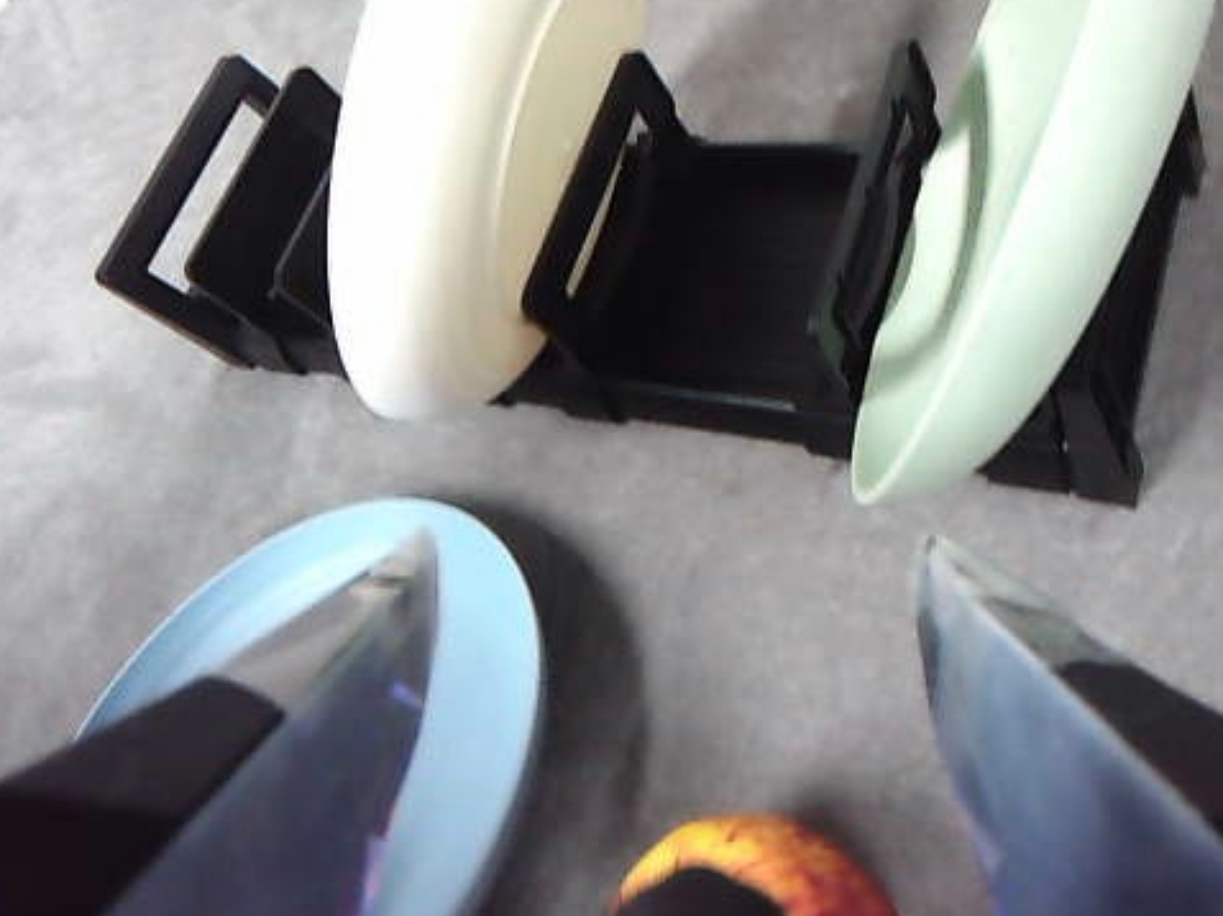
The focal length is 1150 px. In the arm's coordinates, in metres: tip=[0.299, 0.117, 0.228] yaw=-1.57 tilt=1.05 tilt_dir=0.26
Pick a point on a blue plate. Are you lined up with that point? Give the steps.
Blue plate: at (474, 745)
Spot straight below the gripper: (1011, 906)
Gap right in the picture ≈ -0.167 m
Gap up in the picture ≈ 0.058 m
Picture right, in the arm's axes = (cos(yaw), sin(yaw)) = (cos(-1.57), sin(-1.57)) = (0.001, -1.000)
Picture up, in the arm's axes = (-sin(yaw), cos(yaw)) = (1.000, 0.001)
Move = gap right × picture right + gap up × picture up = -0.167 × (0.001, -1.000) + 0.058 × (1.000, 0.001) = (0.058, 0.167) m
New position = tip + move = (0.299, 0.117) + (0.058, 0.167) = (0.357, 0.284) m
Distance to move = √(0.058² + 0.167²) = 0.177 m
Lined up (within 0.02 m)? 0.177 ≥ 0.02, so no
